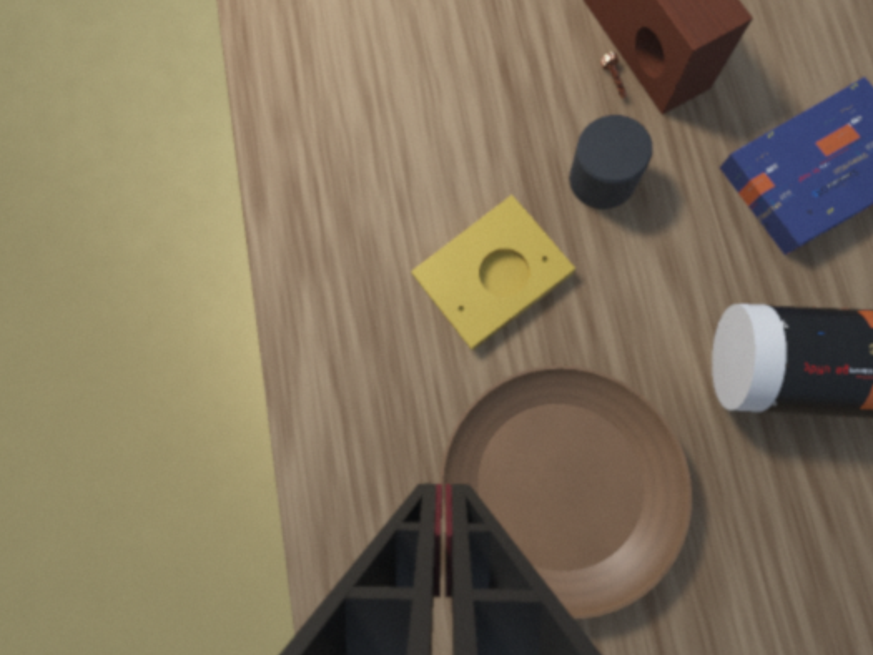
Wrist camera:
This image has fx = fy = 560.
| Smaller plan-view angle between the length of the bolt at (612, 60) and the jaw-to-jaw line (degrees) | 72 deg |
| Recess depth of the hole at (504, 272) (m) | 0.008 meters |
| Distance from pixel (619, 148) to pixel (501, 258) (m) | 0.099 meters |
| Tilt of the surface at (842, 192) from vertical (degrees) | 90 deg |
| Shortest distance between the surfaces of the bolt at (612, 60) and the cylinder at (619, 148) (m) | 0.035 meters |
